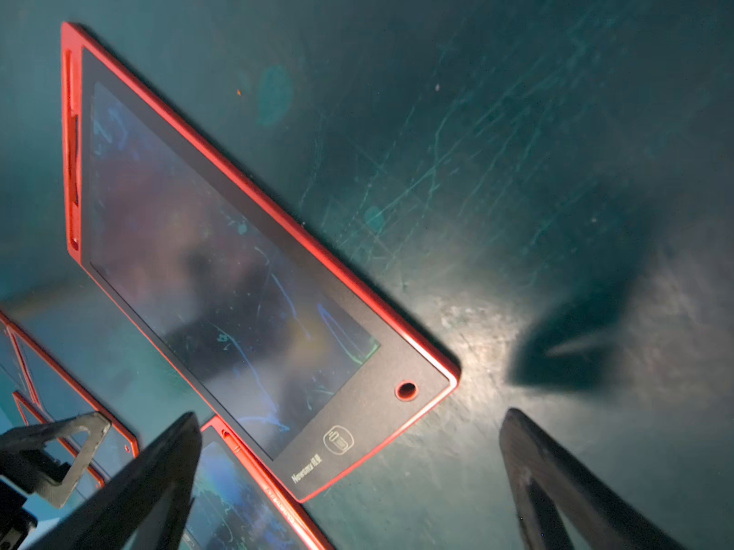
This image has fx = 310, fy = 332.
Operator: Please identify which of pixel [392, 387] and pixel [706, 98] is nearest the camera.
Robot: pixel [706, 98]
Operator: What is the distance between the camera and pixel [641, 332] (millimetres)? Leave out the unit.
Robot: 89
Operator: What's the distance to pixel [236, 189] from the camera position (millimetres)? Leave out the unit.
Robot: 122
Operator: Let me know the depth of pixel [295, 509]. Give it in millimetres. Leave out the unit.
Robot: 199
